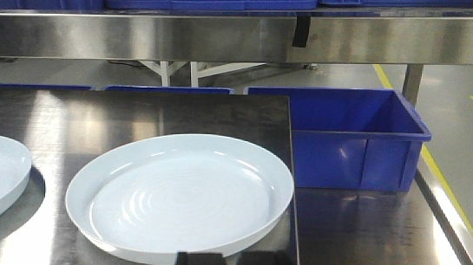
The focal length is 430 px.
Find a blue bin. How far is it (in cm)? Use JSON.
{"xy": [359, 138], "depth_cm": 101.2}
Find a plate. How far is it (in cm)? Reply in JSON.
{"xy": [156, 197], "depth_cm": 36.9}
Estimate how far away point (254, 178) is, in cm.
39.2
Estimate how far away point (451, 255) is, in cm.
89.1
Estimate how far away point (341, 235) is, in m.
0.956
